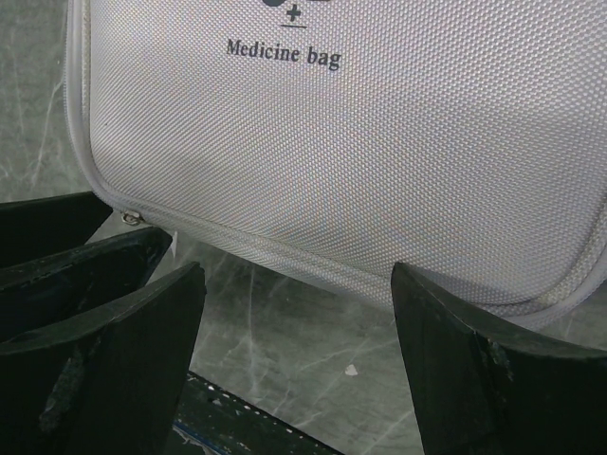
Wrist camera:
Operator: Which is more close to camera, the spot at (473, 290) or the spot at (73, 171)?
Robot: the spot at (473, 290)
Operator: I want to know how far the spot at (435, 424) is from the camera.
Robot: 3.8 inches
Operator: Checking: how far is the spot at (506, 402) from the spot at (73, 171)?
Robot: 15.8 inches
